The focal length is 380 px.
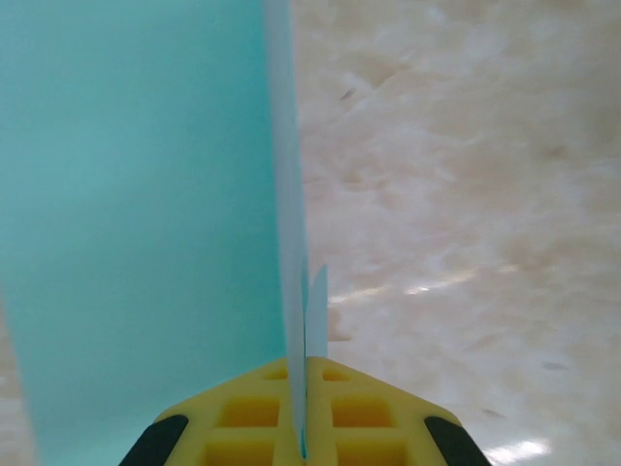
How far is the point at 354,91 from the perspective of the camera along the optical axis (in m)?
0.285

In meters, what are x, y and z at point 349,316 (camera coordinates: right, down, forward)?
(0.031, 0.055, 0.262)

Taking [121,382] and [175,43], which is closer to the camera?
[121,382]

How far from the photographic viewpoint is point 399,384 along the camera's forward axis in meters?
0.255

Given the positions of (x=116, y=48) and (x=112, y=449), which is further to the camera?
(x=116, y=48)

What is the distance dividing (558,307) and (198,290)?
0.822 ft

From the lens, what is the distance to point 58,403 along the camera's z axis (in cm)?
25.4

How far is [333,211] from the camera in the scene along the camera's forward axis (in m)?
0.272

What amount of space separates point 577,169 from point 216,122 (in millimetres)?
266

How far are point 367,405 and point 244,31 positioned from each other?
288mm

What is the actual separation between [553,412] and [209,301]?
0.801ft

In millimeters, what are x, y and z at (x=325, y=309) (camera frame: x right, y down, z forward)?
(15, 50, 262)

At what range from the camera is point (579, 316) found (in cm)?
26.2

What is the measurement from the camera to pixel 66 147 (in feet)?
0.881

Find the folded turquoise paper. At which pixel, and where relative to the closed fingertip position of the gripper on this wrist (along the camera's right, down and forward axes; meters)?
(137,194), offset (-0.119, -0.064, 0.175)

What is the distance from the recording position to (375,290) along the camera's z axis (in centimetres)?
26.4

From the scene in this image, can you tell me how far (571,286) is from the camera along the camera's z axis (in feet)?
0.869

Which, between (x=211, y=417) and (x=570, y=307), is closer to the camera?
(x=211, y=417)
